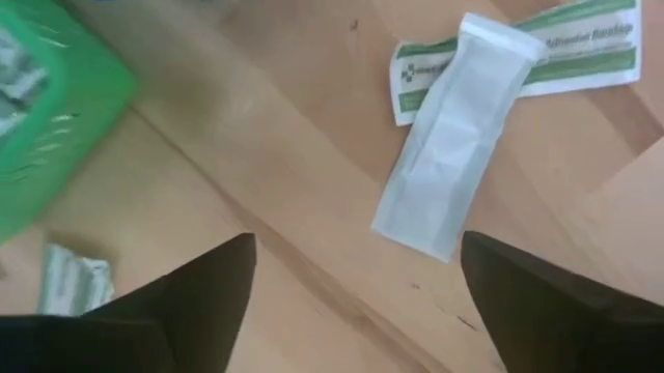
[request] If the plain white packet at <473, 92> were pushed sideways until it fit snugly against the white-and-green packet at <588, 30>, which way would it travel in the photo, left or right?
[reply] Right.
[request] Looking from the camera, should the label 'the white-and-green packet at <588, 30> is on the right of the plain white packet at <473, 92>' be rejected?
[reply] No.
